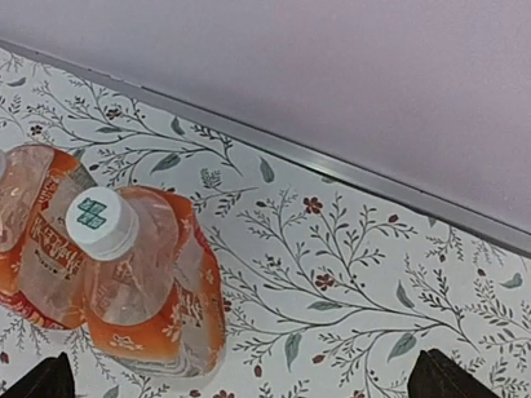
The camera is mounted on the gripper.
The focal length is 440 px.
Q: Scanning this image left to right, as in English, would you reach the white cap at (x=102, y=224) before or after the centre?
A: before
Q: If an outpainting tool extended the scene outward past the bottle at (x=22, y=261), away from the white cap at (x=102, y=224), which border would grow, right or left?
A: left
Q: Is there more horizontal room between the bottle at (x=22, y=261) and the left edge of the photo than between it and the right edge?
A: no
